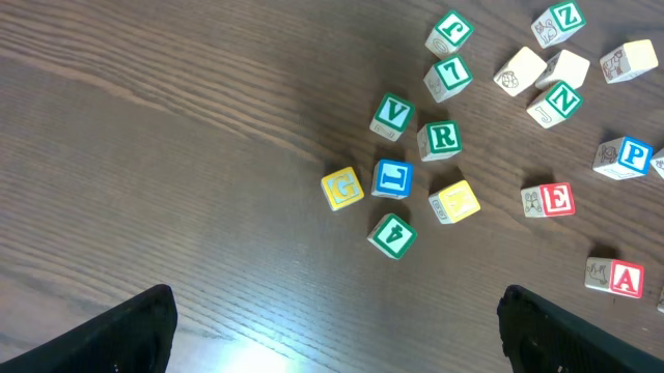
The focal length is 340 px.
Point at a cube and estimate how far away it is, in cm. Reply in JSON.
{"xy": [624, 155], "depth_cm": 31.7}
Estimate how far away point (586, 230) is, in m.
0.338
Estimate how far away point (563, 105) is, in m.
0.322
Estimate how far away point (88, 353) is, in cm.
6.4
